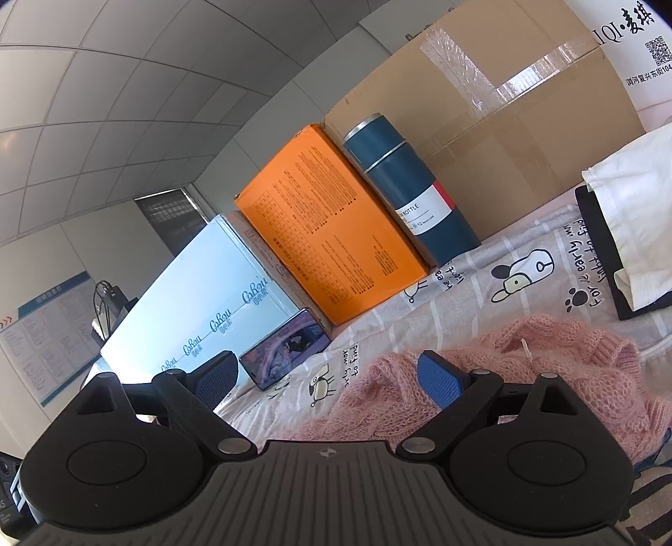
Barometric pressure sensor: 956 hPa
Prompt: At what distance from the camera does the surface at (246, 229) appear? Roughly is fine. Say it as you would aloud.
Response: fifty centimetres

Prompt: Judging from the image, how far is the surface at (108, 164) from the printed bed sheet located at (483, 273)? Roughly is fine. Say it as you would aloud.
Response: three hundred twenty centimetres

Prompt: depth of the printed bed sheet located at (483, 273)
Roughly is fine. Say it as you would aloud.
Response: twenty-seven centimetres

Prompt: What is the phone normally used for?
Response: It is normally used for making calls, sending messages and going online.

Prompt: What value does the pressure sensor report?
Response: The pressure sensor reports 956 hPa.

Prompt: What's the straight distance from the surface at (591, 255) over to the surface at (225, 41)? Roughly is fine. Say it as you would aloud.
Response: two hundred ninety-two centimetres

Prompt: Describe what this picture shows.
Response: A black gripper with blue pads faces several boxes, a dark blue cylinder, a phone and some fabric items in an indoor room with a tiled ceiling.

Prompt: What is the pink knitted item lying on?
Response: It is lying on a light sheet printed with cartoon dogs and writing.

